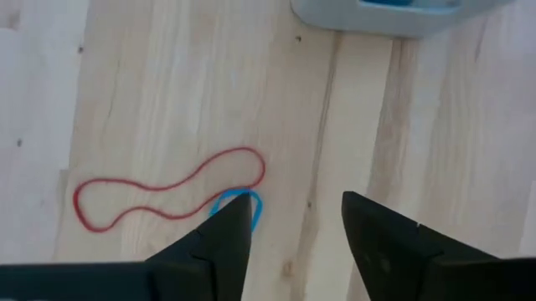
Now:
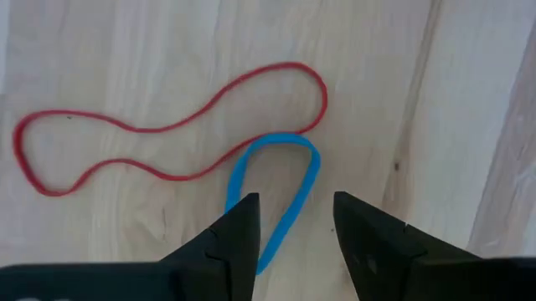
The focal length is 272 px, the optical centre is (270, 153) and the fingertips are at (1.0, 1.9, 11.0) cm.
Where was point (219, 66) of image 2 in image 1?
[200, 150]
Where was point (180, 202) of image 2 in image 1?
[177, 232]
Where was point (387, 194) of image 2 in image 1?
[304, 223]
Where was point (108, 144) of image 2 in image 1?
[132, 198]
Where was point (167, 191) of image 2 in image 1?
[169, 225]
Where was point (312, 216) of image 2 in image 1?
[259, 237]
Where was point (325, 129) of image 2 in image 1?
[265, 184]
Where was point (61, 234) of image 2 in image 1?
[101, 256]
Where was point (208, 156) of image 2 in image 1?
[195, 203]
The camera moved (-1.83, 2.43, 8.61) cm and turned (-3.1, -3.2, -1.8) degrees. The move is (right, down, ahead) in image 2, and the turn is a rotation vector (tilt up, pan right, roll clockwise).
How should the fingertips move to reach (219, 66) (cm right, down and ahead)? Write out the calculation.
In image 1: (200, 150)
Lens distortion: small
Corrected for the turn = (200, 150) rotated by (3.1, 3.2, 1.8) degrees = (216, 133)
Parallax in y = 133 - 66 = 67 px
Pixels from centre = 133 - 153 = -20 px
Depth = (focal length * move down - pixels from centre * move ahead) / parallax = (272 * 2.43 - (-20) * 8.61) / 67 = (660.96 - (-172.2)) / 67 = 833.16 / 67 = 12.4 cm
Right of the camera = (x - centre x) * depth / focal length = (219 - 270) * 12.4 / 272 = -2.3 cm
Down from the camera = (y - centre y) * depth / focal length = (66 - 153) * 12.4 / 272 = -4.0 cm
Offset = (right, down, depth) - fingertips = (-2.3, -4.0, 12.4) - (1.0, 1.9, 11.0) = (-3.3, -5.9, 1.4) cm
Between the fingers? no
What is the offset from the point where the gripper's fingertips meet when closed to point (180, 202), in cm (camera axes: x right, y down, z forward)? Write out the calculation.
In image 1: (177, 232)
Lens distortion: small, but the shift is too small to rely on once the turn is undone
Estimated depth: about 12.9 cm
Right of the camera = (x - centre x) * depth / focal length = (180 - 270) * 12.9 / 272 = -4.3 cm
Down from the camera = (y - centre y) * depth / focal length = (202 - 153) * 12.9 / 272 = 2.3 cm
Offset = (right, down, depth) - fingertips = (-4.3, 2.3, 12.9) - (1.0, 1.9, 11.0) = (-5.3, 0.4, 1.9) cm
Between the fingers? no
